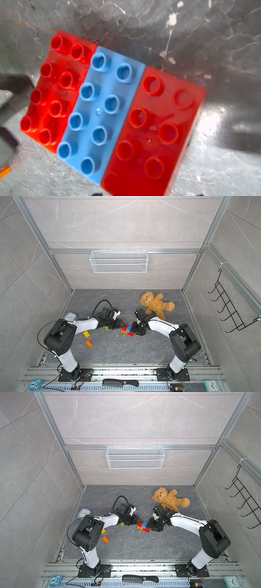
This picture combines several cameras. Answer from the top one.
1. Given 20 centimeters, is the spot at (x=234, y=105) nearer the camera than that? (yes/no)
yes
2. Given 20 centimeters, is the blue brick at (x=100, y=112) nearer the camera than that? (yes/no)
yes
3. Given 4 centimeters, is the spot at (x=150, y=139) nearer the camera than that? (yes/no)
no
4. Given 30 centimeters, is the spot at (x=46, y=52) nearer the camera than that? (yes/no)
yes
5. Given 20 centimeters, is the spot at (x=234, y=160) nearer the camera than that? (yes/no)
yes
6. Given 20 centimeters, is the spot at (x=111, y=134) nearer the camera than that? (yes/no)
yes
